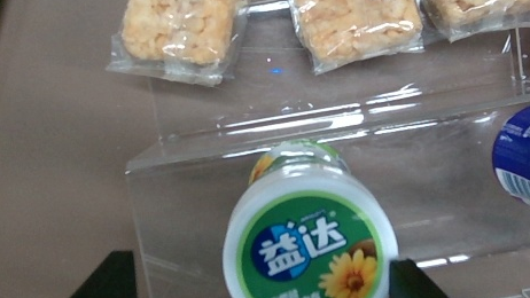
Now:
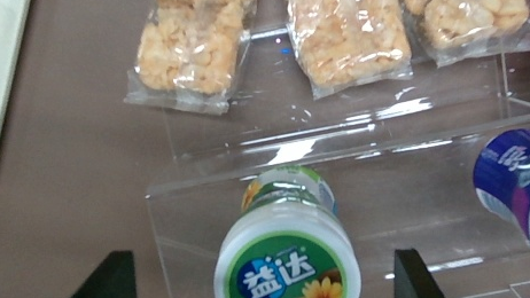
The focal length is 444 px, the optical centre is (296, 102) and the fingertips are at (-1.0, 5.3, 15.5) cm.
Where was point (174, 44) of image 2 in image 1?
[165, 9]
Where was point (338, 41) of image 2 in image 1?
[343, 13]
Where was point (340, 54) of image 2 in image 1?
[345, 25]
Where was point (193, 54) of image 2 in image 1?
[184, 19]
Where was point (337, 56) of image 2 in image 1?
[342, 28]
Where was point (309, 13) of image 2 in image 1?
out of view
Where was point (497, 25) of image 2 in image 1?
out of view
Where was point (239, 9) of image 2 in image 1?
out of view
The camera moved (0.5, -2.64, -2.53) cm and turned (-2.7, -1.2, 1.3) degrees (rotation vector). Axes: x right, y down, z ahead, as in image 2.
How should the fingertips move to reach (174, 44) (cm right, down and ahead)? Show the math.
Same point in image 1: (165, 9)
Lens distortion: small
With the camera's turn undone = (165, 9) rotated by (2.7, 1.2, -1.3) degrees = (171, -10)
Disparity in y = -10 - 44 = -54 px
Pixels from centre = -10 - 102 = -112 px
Depth = (focal length * move down - pixels from centre * move ahead) / disparity = (444 * (-2.64) - (-112) * (-2.53)) / (-54) = (-1172.16 - 283.36) / (-54) = -1455.52 / (-54) = 27.0 cm
Right of the camera = (x - centre x) * depth / focal length = (174 - 296) * 27.0 / 444 = -7.4 cm
Down from the camera = (y - centre y) * depth / focal length = (44 - 102) * 27.0 / 444 = -3.5 cm
Offset = (right, down, depth) - fingertips = (-7.4, -3.5, 27.0) - (-1.0, 5.3, 15.5) = (-6.4, -8.8, 11.5) cm
Between the fingers? no
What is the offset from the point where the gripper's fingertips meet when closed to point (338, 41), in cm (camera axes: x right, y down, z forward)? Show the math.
Same point in image 1: (343, 13)
Lens distortion: small
With the camera's turn undone = (343, 13) rotated by (2.7, 1.2, -1.3) degrees = (351, -10)
Disparity in y = -10 - 41 = -51 px
Pixels from centre = -10 - 102 = -112 px
Depth = (focal length * move down - pixels from centre * move ahead) / disparity = (444 * (-2.64) - (-112) * (-2.53)) / (-51) = (-1172.16 - 283.36) / (-51) = -1455.52 / (-51) = 28.5 cm
Right of the camera = (x - centre x) * depth / focal length = (338 - 296) * 28.5 / 444 = 2.7 cm
Down from the camera = (y - centre y) * depth / focal length = (41 - 102) * 28.5 / 444 = -3.9 cm
Offset = (right, down, depth) - fingertips = (2.7, -3.9, 28.5) - (-1.0, 5.3, 15.5) = (3.7, -9.2, 13.0) cm
Between the fingers? no
